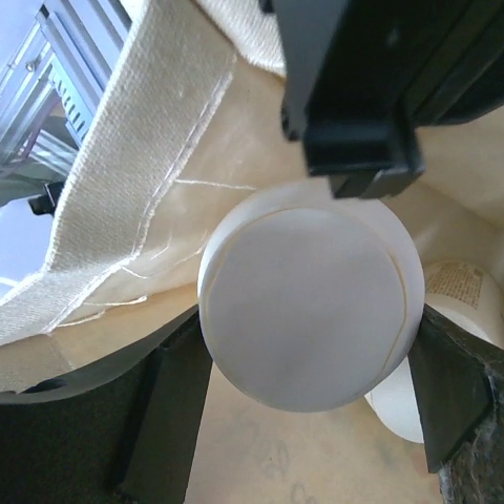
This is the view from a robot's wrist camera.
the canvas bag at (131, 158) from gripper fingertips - 7.7 centimetres
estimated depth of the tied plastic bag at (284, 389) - No tied plastic bag visible
